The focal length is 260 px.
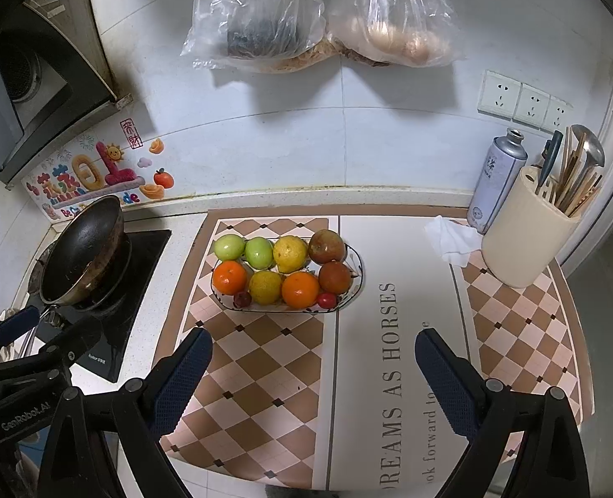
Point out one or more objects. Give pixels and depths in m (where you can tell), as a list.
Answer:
- crumpled tissue (450, 240): 0.474 m
- spray can (496, 179): 0.388 m
- cream utensil holder (527, 242): 0.320 m
- black pan (85, 248)
- clear oval fruit plate (356, 262)

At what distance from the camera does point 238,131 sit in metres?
0.463

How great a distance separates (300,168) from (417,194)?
267 mm

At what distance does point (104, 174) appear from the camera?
0.541 meters

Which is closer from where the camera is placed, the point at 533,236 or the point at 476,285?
the point at 533,236

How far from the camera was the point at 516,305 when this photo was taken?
1.213ft

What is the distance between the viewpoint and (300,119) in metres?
0.440

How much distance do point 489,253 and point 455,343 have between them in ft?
0.668

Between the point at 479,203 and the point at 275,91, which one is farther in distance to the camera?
the point at 479,203

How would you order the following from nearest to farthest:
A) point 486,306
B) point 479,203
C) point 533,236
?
point 533,236, point 486,306, point 479,203

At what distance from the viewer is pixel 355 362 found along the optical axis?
365mm

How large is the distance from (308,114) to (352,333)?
15.35 inches

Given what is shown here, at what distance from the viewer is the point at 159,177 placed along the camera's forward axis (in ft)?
1.830

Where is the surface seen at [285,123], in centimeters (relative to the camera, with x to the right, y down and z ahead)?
(-4.2, -23.8, 44.8)

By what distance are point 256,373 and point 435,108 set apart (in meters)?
0.557

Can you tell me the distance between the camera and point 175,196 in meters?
0.610

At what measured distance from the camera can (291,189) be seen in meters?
0.572

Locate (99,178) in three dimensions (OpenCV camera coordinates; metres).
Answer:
(-0.604, -0.212, 0.549)
